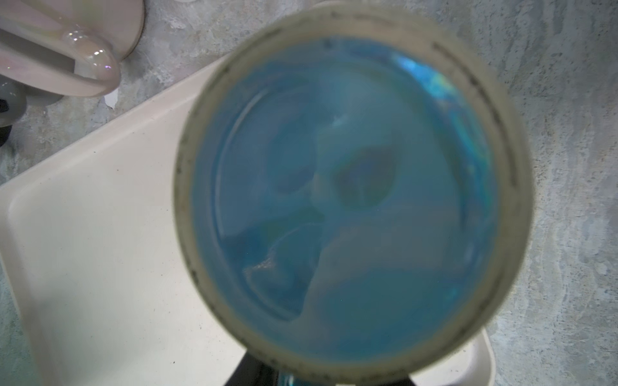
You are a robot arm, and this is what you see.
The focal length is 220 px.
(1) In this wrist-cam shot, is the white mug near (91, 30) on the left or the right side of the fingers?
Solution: left
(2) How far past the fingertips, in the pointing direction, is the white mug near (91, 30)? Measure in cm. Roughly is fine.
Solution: ~13 centimetres
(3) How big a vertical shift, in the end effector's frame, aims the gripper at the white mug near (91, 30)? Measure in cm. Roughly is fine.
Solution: up: 11 centimetres
